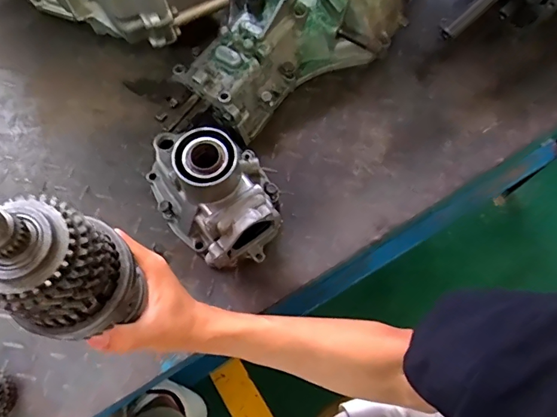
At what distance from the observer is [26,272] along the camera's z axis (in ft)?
0.749

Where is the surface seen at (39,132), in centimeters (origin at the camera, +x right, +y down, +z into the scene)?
(-32.8, -10.5, 60.7)

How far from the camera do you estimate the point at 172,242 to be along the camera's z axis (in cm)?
54.7

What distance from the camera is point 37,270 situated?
0.754 ft

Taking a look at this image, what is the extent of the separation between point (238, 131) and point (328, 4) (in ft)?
0.659

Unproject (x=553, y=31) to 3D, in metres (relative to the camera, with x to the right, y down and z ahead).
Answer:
(0.428, -0.277, 0.698)

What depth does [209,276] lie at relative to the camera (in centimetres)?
53.0

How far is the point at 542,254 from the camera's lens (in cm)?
147.6

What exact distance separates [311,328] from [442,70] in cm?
43.6

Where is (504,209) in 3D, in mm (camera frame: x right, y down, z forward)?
(724, 3, 1430)

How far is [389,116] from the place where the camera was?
621 mm

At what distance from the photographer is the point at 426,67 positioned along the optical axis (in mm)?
666

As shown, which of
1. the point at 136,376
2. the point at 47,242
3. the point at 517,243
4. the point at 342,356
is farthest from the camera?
the point at 517,243

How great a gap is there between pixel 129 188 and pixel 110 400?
256 mm

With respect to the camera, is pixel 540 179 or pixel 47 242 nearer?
pixel 47 242

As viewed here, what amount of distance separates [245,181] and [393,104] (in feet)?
0.891

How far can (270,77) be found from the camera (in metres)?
0.612

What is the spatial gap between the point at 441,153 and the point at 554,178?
46.74 inches

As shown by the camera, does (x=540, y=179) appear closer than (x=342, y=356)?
No

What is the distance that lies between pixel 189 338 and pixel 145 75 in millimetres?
408

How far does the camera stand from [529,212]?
147.5cm

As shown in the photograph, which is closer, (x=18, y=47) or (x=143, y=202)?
(x=143, y=202)

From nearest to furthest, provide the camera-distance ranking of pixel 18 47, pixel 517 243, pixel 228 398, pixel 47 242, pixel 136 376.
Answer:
pixel 47 242 → pixel 136 376 → pixel 18 47 → pixel 228 398 → pixel 517 243
